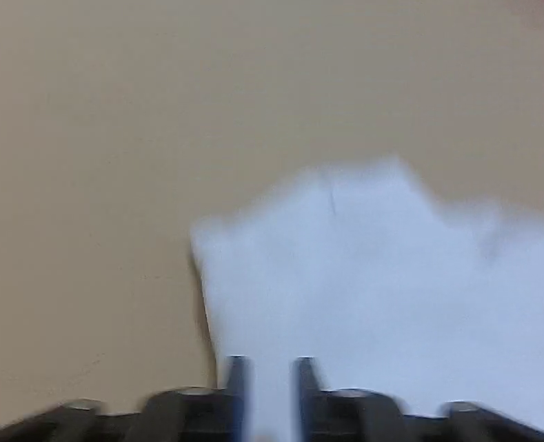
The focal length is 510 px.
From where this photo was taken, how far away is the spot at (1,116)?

13.5 inches

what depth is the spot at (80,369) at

8.7 inches

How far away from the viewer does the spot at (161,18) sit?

19.6 inches

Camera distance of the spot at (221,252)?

10.8 inches

